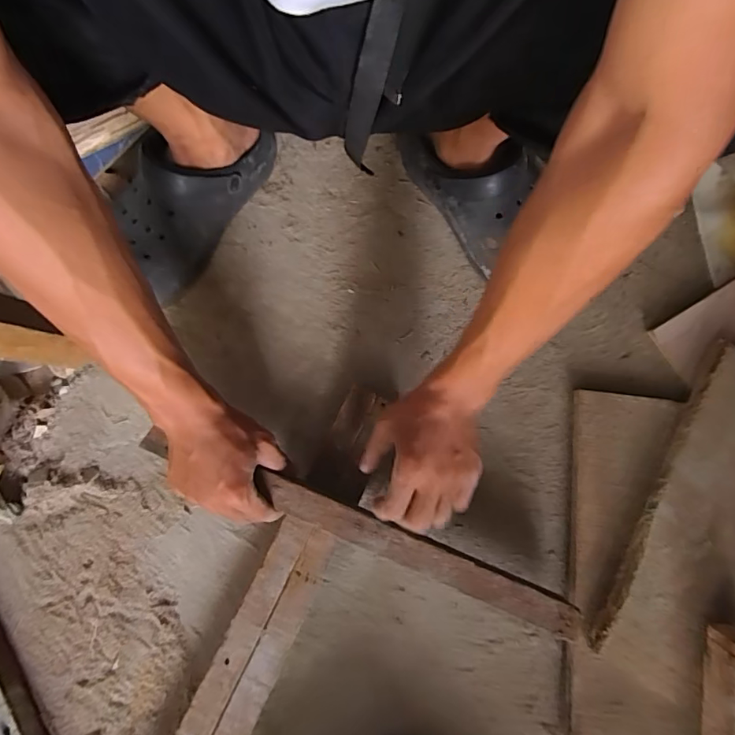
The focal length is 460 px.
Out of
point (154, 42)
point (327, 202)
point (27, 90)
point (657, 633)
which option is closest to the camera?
point (27, 90)

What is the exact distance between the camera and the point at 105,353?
12.62 inches

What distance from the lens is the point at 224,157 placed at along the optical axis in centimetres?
47.7

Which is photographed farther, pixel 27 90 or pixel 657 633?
pixel 657 633

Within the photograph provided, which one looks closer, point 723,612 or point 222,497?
point 222,497

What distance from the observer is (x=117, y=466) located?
513 millimetres

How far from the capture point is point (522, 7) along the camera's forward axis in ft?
0.860

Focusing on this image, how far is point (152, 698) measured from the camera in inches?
19.07

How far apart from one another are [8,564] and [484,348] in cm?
53.4

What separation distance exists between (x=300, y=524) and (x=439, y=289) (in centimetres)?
30.7

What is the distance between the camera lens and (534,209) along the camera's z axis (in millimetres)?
271

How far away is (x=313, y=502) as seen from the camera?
0.447 metres

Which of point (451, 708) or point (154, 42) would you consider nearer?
point (154, 42)

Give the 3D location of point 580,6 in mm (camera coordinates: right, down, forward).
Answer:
(121, -205, 243)

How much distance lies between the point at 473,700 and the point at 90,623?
1.301 ft

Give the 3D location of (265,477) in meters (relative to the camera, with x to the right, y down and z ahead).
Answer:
(-0.096, 0.102, 0.445)

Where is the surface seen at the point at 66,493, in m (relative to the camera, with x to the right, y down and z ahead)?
(-0.323, 0.132, 0.504)

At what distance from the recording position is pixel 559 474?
0.520 m

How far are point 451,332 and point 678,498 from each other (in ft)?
0.937

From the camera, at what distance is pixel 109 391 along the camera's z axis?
528 millimetres

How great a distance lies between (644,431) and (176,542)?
51.8cm

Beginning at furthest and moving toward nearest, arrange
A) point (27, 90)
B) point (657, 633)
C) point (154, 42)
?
point (657, 633) → point (154, 42) → point (27, 90)

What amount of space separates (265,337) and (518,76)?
0.364 m
